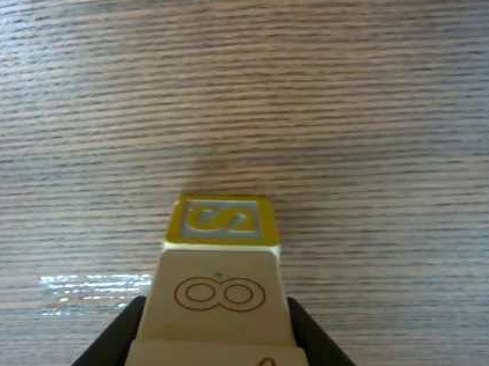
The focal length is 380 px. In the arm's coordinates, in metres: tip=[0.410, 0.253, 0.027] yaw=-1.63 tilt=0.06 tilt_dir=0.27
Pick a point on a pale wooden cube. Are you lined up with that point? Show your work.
Pale wooden cube: pixel (166, 363)
Going straight down, the gripper lands at: (218, 239)
Gap right in the image ≈ -0.008 m
Gap up in the image ≈ 0.014 m (measured parallel to the ground, though from here the point appears below the landing spot)
Image right, in the arm's axes = (cos(yaw), sin(yaw)) = (cos(-1.63), sin(-1.63)) = (-0.059, -0.998)
Image up, in the arm's axes = (-sin(yaw), cos(yaw)) = (0.998, -0.059)
Move = gap right × image right + gap up × image up = -0.008 × (-0.059, -0.998) + 0.014 × (0.998, -0.059) = (0.014, 0.007) m
Target = tip + move = (0.410, 0.253) + (0.014, 0.007) = (0.424, 0.260) m
Distance to move = √(0.014² + 0.007²) = 0.016 m
Lined up (within 0.02 m)? 0.016 < 0.02, so yes
